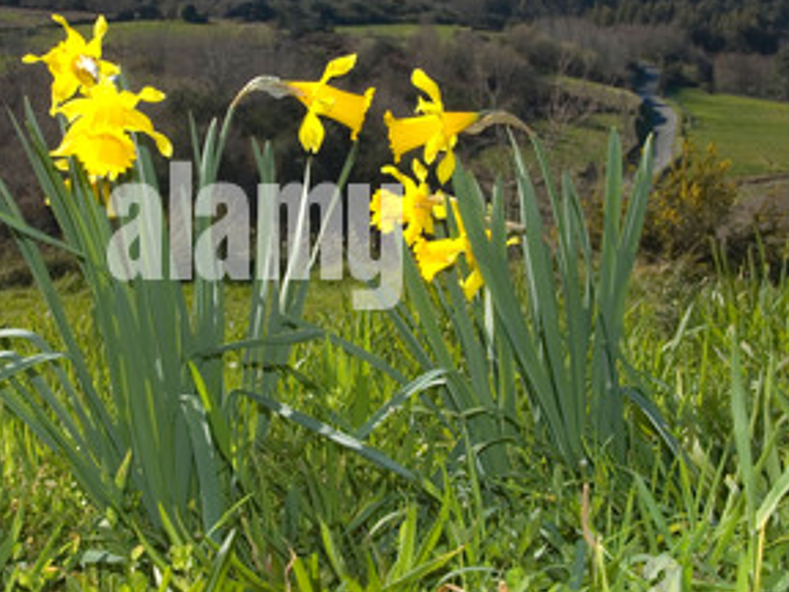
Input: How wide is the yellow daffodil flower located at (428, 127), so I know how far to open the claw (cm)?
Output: 7.2cm, roughly.
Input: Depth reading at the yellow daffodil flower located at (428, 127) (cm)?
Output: 95.1cm, roughly.
